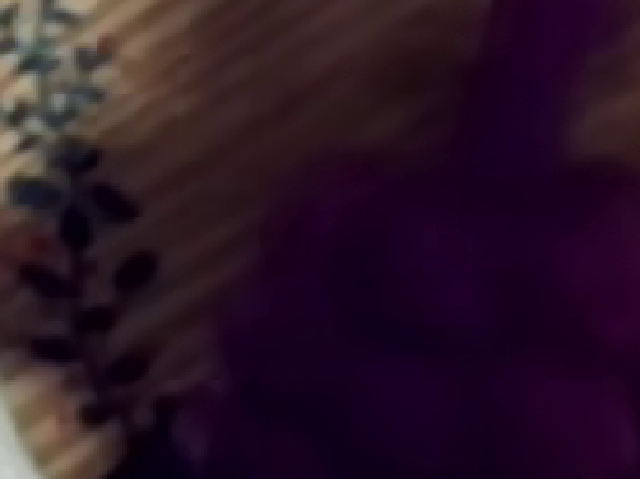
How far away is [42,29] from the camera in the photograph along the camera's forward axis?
0.130 meters

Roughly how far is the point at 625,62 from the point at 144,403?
0.087m

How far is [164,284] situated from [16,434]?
44 mm

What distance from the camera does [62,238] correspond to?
0.142 metres

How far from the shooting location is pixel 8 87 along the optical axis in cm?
13.4

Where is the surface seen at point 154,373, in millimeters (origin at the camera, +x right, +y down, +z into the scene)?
(-25, 20, 148)

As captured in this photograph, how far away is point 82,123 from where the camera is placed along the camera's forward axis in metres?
0.135

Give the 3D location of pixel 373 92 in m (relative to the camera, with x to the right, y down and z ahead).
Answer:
(0.007, -0.019, 0.130)

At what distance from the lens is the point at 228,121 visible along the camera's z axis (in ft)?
0.437

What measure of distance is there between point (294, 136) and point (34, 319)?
1.97 inches

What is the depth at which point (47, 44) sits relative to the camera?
0.429 feet

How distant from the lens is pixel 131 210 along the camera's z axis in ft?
0.455

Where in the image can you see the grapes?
[488, 365]

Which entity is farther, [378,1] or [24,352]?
[24,352]

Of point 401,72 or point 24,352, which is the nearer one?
point 401,72

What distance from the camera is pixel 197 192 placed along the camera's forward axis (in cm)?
13.7

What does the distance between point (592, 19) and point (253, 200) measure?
0.052 m
